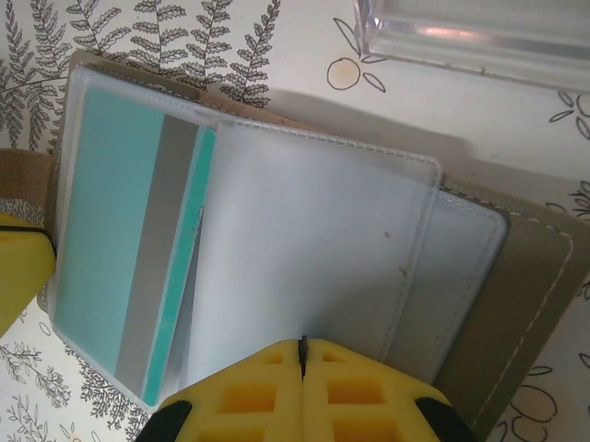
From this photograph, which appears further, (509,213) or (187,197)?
(187,197)

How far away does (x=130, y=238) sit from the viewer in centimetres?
10.5

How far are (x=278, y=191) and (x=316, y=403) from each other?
0.149 feet

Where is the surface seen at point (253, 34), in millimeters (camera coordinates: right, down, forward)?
(-12, -51, 98)

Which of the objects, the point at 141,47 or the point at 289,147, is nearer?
the point at 289,147

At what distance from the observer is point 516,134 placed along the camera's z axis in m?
0.07

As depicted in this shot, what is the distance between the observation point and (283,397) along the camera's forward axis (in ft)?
0.21

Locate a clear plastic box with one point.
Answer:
(470, 31)

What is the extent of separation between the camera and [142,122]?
99mm

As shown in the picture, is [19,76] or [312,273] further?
[19,76]

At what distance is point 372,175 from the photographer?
3.01 inches

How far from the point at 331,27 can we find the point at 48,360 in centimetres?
17.3

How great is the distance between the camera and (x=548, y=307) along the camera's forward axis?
6.8cm

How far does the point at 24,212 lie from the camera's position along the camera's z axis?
0.15 metres

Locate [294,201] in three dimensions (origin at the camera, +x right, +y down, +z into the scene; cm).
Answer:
(-0.1, -0.5, 8.3)

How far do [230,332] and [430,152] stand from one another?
0.07 metres

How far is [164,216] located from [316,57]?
5.8 cm

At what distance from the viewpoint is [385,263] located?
78 mm
